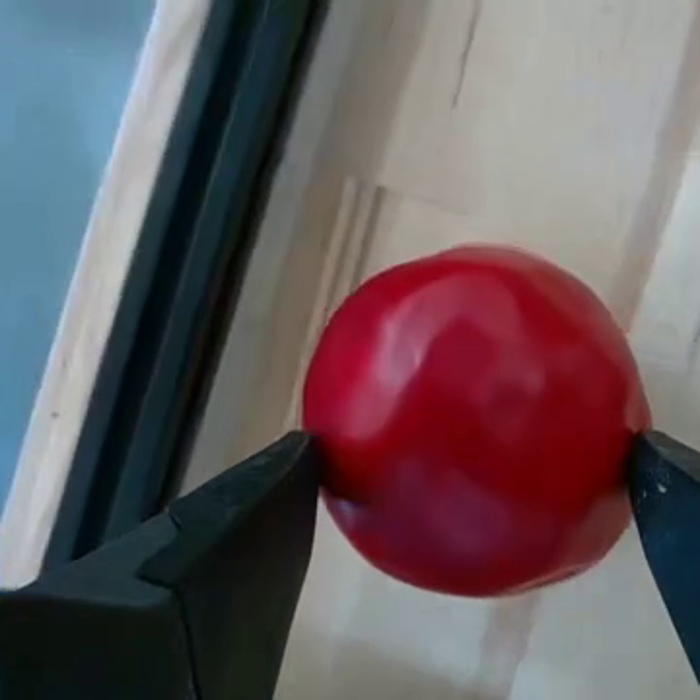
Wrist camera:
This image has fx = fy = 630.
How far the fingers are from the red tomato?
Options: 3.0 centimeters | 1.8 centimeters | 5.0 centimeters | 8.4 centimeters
1.8 centimeters
